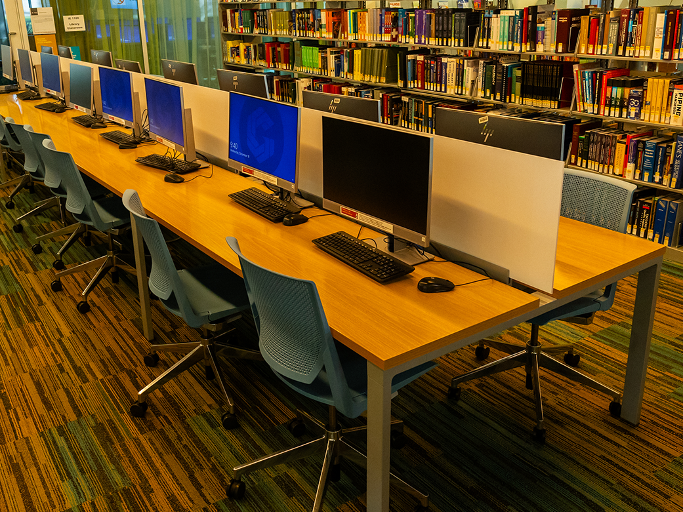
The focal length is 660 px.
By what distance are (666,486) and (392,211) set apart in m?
1.32

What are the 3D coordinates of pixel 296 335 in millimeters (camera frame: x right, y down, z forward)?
(-136, 234, 1941)

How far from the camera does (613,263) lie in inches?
91.7

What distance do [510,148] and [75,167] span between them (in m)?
2.10

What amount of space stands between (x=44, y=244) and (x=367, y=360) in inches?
137

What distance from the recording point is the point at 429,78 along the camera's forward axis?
5425 millimetres

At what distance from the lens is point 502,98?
4.91m

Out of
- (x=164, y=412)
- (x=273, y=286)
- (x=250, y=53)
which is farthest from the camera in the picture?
(x=250, y=53)

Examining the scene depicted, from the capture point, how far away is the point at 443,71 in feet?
17.3

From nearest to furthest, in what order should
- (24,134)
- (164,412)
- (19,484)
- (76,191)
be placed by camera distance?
(19,484) < (164,412) < (76,191) < (24,134)

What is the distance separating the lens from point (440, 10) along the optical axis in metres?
5.20

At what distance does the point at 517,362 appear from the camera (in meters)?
2.89

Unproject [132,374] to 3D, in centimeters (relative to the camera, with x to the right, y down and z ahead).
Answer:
(-98, 55, 298)

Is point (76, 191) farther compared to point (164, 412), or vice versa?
point (76, 191)

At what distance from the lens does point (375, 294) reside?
212 cm

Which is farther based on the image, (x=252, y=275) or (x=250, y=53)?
(x=250, y=53)

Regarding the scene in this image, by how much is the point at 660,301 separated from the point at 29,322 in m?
3.42

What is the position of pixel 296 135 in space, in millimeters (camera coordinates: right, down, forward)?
(-198, -520, 2820)

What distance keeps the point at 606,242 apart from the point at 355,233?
912mm

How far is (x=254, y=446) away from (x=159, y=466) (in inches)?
14.5

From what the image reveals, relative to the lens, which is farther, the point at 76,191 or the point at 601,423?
the point at 76,191

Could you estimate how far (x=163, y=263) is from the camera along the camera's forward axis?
244 centimetres

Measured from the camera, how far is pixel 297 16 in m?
6.73
